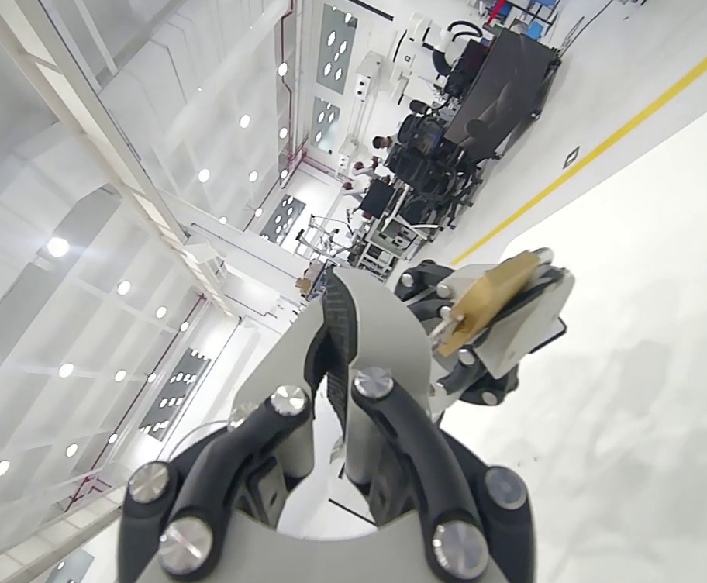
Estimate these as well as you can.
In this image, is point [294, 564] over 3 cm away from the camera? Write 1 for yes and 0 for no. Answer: 1
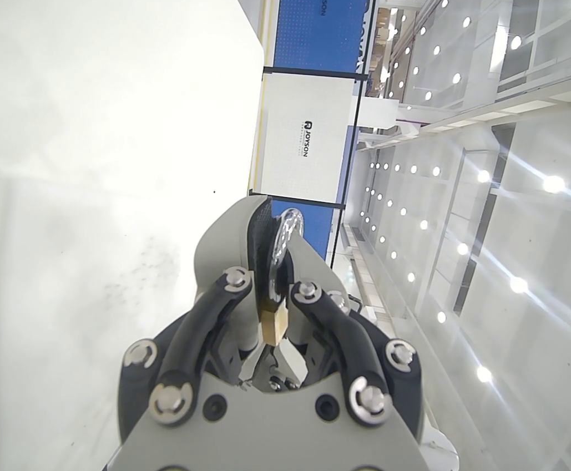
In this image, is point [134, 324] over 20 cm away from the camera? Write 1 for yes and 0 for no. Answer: 1
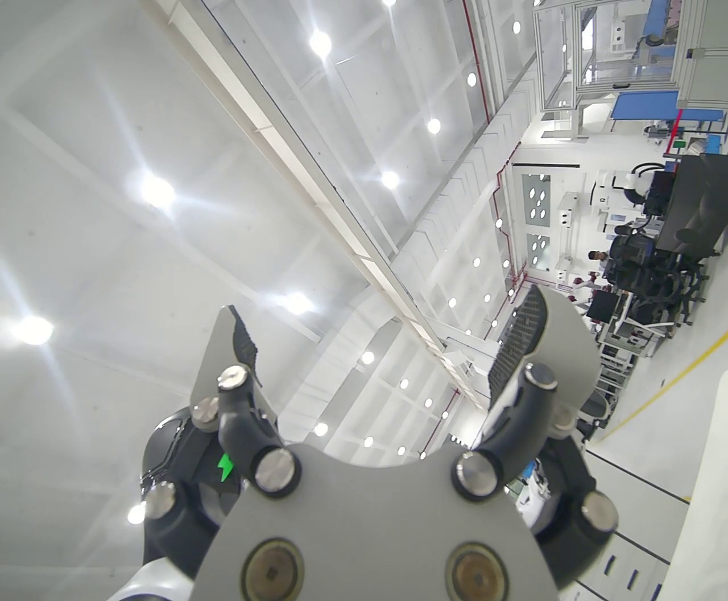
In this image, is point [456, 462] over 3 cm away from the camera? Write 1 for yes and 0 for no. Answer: 1
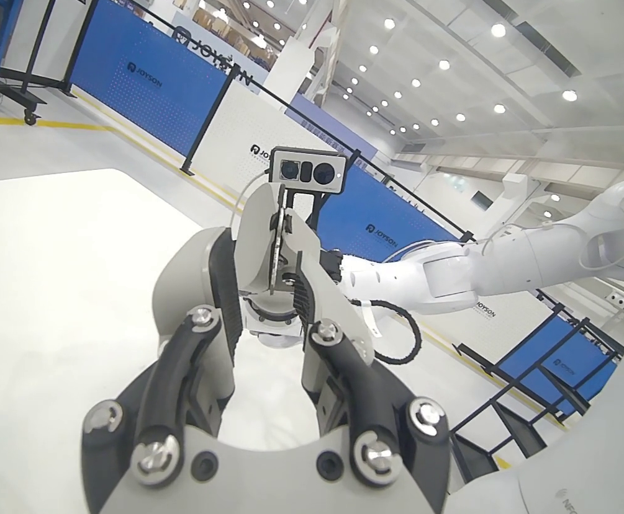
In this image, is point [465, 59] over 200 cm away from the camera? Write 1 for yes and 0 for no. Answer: 1
